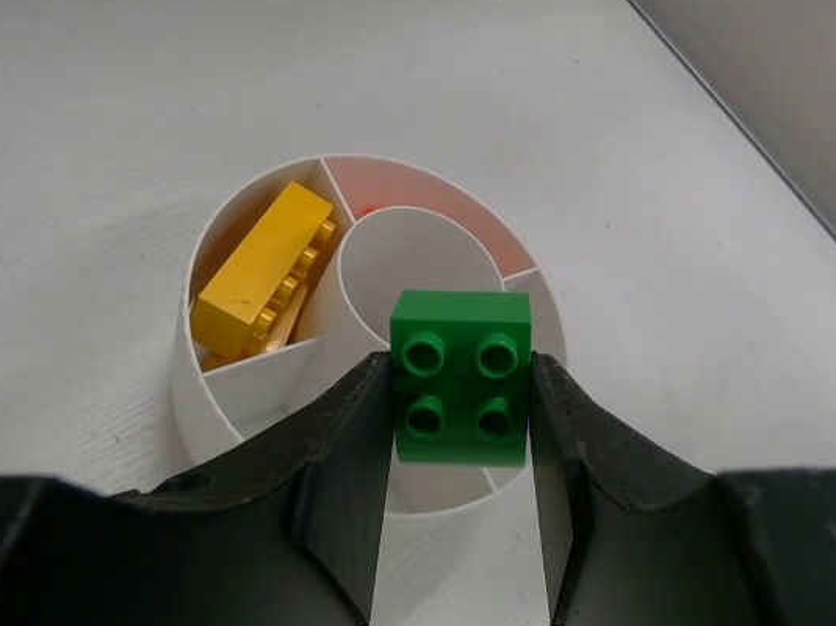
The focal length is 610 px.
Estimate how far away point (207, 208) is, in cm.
31.7
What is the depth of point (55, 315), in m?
0.259
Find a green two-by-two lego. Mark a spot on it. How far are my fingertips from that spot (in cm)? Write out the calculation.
Where the fingertips would meet: pixel (459, 366), depth ≈ 14.9 cm
Green two-by-two lego: pixel (462, 374), depth ≈ 13.8 cm
Forward = object depth − fingertip depth = 13.8 − 14.9 = -1.1 cm
Right of the fingertips ≈ 0.1 cm
Down from the fingertips ≈ 0.1 cm
Total distance = √(forward² + right² + down²) = √((-1.1)² + 0.1² + 0.1²) = 1.1 cm
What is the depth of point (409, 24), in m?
0.471
